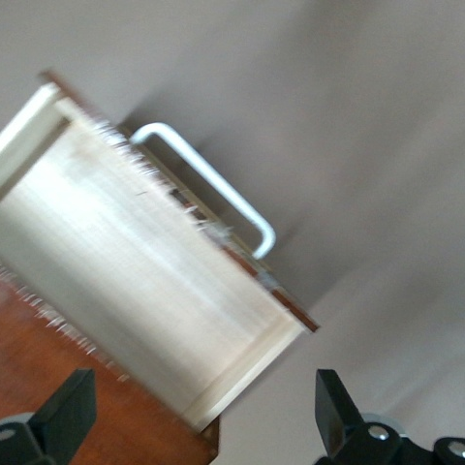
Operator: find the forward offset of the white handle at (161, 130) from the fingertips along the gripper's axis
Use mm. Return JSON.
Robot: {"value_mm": 216}
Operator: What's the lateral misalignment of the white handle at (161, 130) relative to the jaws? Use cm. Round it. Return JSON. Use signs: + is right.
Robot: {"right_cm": -6}
